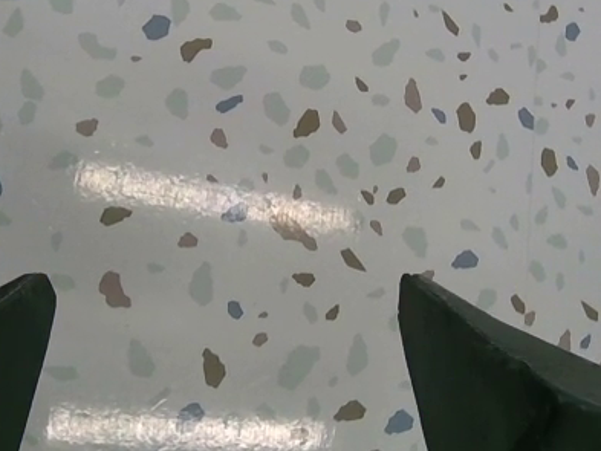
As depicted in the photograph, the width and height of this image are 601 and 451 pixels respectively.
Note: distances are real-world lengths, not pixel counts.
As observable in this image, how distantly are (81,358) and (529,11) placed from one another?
1.161 ft

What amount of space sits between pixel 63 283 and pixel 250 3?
17.6 cm

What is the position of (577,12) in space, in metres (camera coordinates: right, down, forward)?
(0.195, -0.150, 0.424)

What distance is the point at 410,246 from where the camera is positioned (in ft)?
1.15

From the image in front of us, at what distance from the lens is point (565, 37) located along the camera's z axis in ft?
1.37

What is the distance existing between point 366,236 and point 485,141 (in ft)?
0.35

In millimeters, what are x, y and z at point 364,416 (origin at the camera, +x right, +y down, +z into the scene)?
(34, 103, 332)

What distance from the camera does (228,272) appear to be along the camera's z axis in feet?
1.00

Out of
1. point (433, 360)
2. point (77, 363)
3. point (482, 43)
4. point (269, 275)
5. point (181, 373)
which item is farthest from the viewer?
point (482, 43)

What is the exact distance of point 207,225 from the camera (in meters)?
0.30

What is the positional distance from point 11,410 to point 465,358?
9.1 centimetres

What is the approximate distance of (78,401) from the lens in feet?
0.89

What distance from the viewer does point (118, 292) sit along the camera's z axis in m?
0.28

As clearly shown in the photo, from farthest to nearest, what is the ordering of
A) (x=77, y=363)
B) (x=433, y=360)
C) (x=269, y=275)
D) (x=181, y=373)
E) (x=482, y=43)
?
(x=482, y=43), (x=269, y=275), (x=181, y=373), (x=77, y=363), (x=433, y=360)

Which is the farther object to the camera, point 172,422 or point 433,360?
point 172,422

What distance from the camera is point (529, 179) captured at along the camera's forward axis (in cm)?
39.4

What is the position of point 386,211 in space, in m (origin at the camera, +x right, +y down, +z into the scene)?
(0.048, -0.008, 0.346)

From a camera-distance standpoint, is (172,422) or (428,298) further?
(172,422)

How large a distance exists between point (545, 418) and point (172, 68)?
26.0 cm

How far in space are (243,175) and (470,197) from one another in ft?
0.48

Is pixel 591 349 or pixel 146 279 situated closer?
pixel 146 279

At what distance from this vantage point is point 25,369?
5.05 inches

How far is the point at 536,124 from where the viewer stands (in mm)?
400
